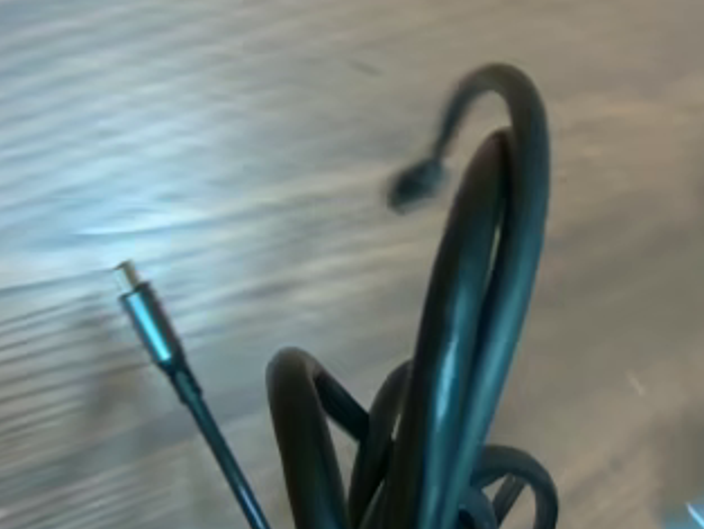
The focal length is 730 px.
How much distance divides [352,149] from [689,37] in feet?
0.704

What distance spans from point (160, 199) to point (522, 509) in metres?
0.205

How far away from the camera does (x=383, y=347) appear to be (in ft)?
0.999

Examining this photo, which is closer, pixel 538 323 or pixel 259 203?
pixel 259 203

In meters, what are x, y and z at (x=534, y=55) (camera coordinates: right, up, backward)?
(0.088, 0.099, -0.352)

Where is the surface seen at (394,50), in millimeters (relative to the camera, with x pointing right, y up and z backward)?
(19, 92, -323)

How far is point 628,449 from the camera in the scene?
0.348m

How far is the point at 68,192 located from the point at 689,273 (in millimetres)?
301

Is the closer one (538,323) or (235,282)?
(235,282)

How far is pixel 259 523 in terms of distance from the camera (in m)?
0.275

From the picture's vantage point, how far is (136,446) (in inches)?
10.36

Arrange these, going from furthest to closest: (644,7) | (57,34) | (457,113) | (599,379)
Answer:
1. (644,7)
2. (599,379)
3. (457,113)
4. (57,34)

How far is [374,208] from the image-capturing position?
1.020ft

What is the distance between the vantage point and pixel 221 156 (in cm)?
28.8

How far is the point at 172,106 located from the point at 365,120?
0.260ft

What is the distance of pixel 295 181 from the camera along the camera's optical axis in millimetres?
299

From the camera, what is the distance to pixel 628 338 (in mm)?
356

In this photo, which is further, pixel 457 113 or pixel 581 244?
pixel 581 244

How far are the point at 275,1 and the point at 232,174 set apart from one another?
74 mm

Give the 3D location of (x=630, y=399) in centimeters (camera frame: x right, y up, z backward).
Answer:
(13.9, -6.7, -35.2)

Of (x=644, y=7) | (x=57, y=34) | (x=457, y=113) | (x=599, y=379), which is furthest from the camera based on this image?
(x=644, y=7)

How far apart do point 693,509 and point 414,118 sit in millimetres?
217

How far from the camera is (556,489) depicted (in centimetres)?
33.0
